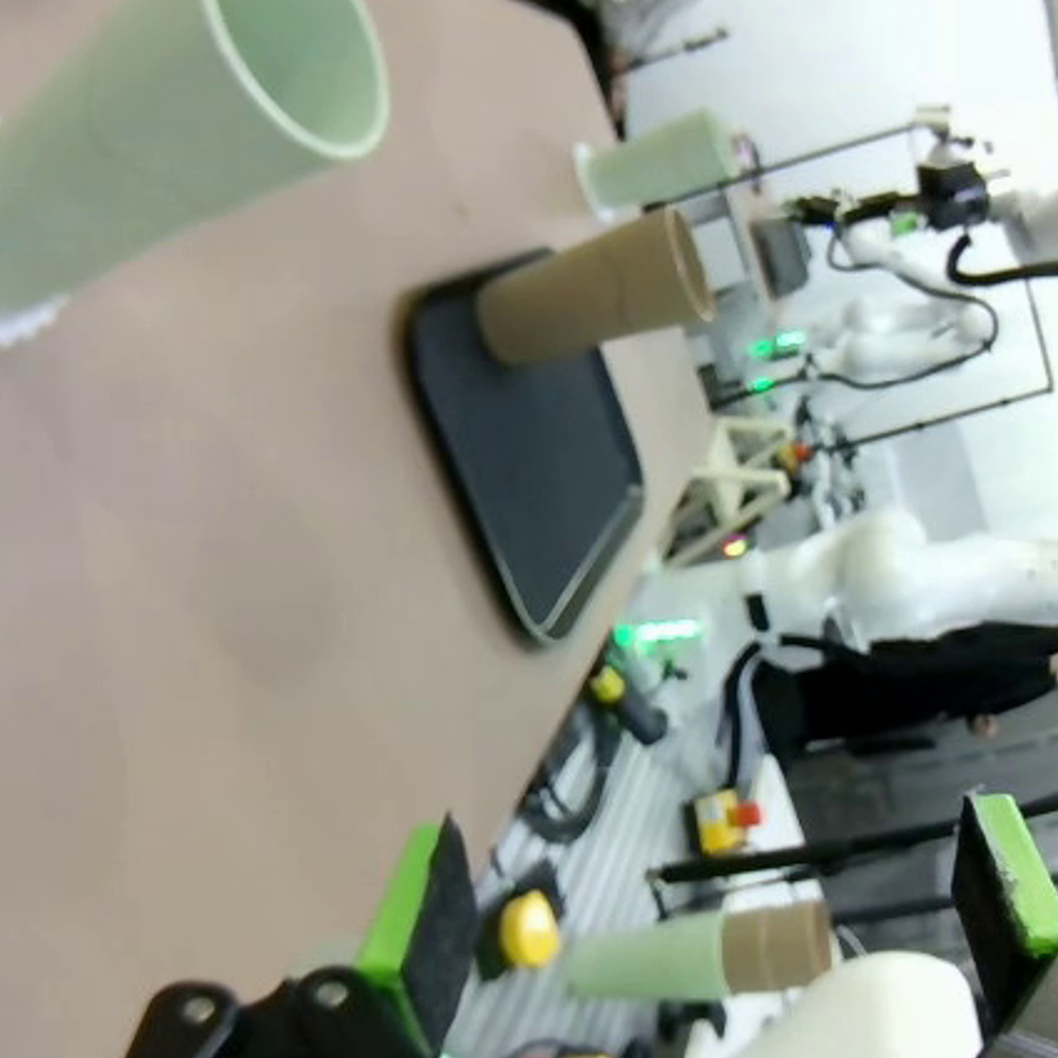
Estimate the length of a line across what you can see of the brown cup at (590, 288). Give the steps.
Real size: about 6.8 cm
Edges: (580, 245), (603, 339)
Apparent size = sqrt((603 - 580)^2 + (339 - 245)^2) = 97 px
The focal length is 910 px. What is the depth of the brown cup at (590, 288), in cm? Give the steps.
Depth = focal length * real size / apparent size = 910 * 6.8 / 97 = 63.8 cm
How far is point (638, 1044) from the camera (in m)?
0.882
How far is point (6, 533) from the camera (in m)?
0.261
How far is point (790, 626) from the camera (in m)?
1.138
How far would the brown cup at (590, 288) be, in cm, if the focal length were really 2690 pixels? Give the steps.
Depth = focal length * real size / apparent size = 2690 * 6.8 / 97 = 188.6 cm
